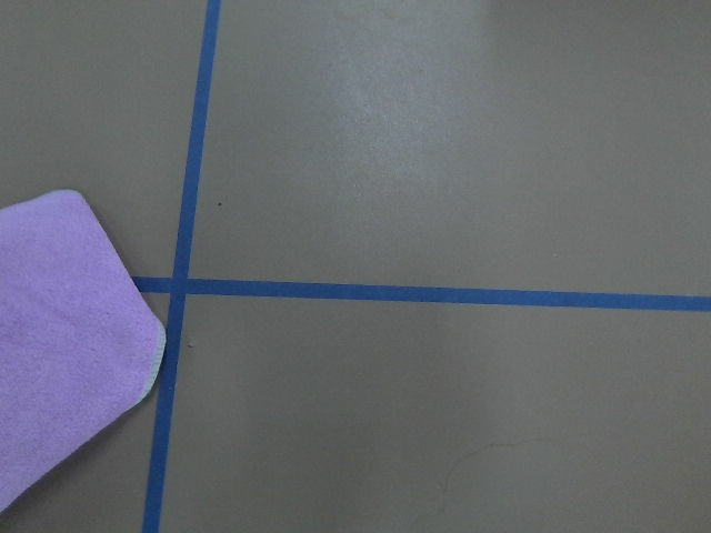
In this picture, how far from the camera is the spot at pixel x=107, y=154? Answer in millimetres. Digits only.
353
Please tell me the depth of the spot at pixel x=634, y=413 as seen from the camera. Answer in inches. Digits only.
12.8
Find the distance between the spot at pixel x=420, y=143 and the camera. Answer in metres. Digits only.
0.361
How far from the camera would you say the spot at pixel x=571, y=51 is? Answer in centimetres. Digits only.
38.1
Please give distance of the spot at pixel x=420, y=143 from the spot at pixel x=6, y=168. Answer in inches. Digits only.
11.2
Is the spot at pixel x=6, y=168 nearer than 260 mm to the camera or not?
no
